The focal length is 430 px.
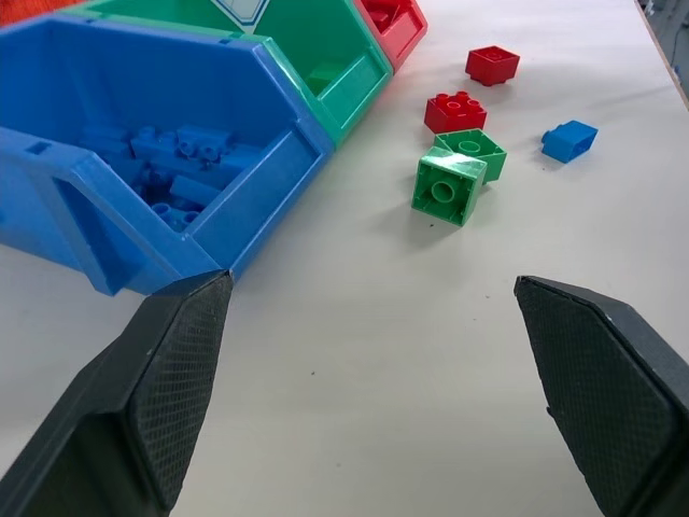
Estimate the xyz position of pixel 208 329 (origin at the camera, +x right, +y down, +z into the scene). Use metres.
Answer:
(-0.027, 0.014, 0.086)

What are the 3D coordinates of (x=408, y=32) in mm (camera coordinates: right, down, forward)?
(55, -192, 357)

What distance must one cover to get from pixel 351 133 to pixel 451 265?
0.141 meters

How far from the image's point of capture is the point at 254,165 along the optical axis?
0.189 m

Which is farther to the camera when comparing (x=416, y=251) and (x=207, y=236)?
(x=416, y=251)

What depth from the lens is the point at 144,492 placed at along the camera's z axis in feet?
0.207

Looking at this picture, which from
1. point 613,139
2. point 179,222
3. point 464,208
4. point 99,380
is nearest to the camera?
point 99,380

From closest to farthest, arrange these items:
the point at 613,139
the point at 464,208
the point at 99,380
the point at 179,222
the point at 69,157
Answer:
the point at 99,380 → the point at 69,157 → the point at 179,222 → the point at 464,208 → the point at 613,139

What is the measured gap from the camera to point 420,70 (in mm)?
387

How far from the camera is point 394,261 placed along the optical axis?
212mm

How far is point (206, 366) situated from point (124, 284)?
0.123 m

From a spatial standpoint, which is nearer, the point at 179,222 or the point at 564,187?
the point at 179,222

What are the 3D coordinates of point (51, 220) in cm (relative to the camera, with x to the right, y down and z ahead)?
(-12.2, -1.7, 17.5)

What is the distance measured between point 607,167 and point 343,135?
173mm

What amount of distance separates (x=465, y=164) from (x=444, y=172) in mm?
12

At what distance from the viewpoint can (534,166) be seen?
0.271 meters

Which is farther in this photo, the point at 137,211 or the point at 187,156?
the point at 187,156

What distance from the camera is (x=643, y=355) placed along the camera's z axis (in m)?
0.064

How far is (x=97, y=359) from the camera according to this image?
0.064 metres

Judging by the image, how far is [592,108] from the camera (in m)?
0.330

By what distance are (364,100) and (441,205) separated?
0.088m

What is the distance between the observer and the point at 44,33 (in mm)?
228
